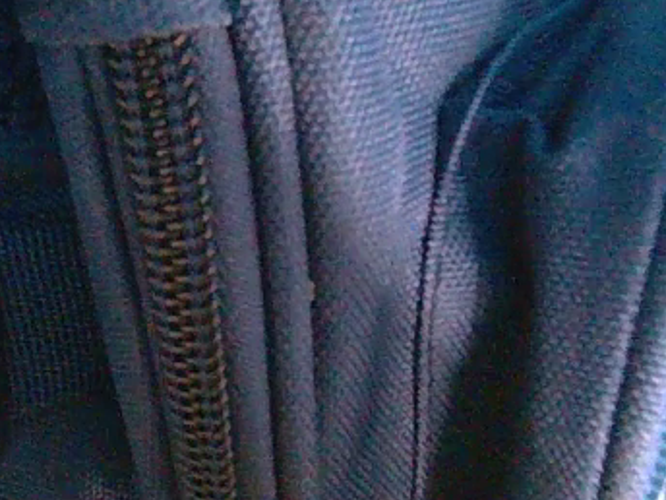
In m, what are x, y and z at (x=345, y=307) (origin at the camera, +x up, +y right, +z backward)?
(-0.006, 0.001, -0.084)

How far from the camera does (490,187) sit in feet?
0.34

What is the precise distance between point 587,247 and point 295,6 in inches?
1.91

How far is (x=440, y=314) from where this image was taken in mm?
100

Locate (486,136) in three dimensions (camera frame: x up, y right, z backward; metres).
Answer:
(0.015, 0.020, -0.103)

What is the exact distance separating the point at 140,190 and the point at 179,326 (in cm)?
1.4

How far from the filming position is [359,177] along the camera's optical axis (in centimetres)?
7.9

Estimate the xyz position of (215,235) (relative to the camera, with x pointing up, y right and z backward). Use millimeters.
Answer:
(1, -11, -73)

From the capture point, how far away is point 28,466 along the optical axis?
0.09m

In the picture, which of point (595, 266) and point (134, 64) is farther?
point (595, 266)

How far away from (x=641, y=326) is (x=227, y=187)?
0.176 feet

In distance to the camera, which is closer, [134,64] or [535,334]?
[134,64]

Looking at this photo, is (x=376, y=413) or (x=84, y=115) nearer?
(x=84, y=115)

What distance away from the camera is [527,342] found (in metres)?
0.10

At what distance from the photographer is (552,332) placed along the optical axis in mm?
98

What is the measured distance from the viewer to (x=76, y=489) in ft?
0.31

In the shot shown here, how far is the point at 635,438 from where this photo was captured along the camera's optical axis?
0.306 feet

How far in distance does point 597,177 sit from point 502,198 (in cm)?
1.2

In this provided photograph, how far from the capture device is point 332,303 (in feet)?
0.27

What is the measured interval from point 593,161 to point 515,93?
1.6cm

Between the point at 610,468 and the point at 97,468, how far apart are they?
65mm
